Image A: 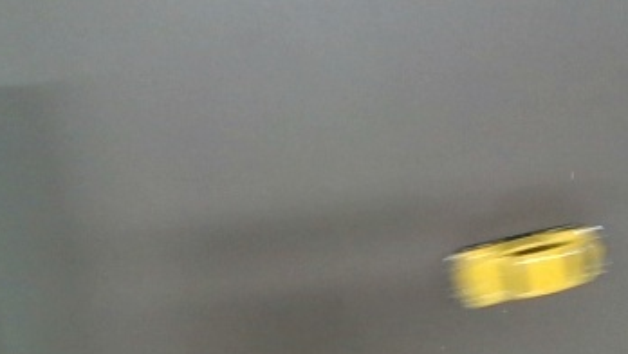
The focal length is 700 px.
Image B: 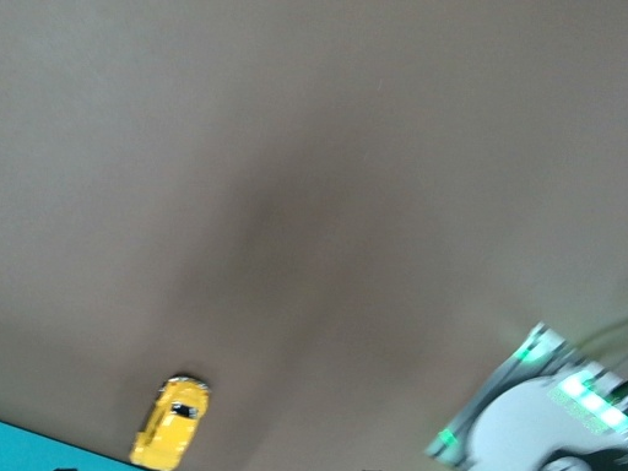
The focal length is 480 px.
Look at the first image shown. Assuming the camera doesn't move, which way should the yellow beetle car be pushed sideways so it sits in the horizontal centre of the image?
Left
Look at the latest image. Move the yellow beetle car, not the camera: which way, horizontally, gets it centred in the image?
Right
